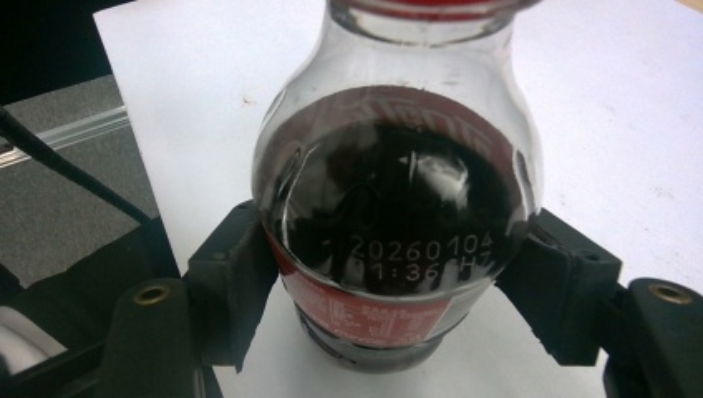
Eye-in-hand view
Q: Where along the depth axis is the white sheet @ (630,125), counting from the camera? In centimeters, please. Answer in JSON.
A: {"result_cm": 24.9}
Q: depth from camera for the spot at pixel (68,140)
In centimeters, please. Answer in JSON.
A: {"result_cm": 94.9}
Q: Assess if the spot at pixel (619,325) is at a larger distance from the camera than the spot at pixel (231,125). Answer in JSON.
A: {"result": false}
Q: The spot at pixel (455,106) — depth? In centimeters, please. Answer in JSON.
A: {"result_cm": 6.5}
Q: what is distance of the spot at pixel (244,17) to the camera
In centimeters, please. Answer in JSON.
A: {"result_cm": 33.4}
Q: Along the optical axis, what's the offset from the spot at pixel (572,335) to the spot at pixel (87,163)? In centimeters, please. Answer in JSON.
A: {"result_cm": 83.3}
Q: How far do you reckon the white sheet @ (630,125) is from the spot at pixel (231,125)? In centimeters, please. Answer in JSON.
A: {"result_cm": 28.1}
